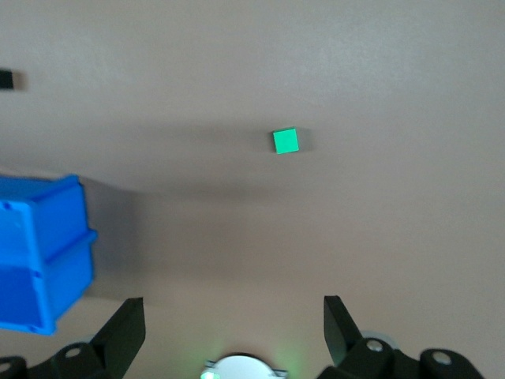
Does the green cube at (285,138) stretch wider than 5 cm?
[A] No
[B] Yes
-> [A]
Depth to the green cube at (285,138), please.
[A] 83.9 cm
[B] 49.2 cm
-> [B]
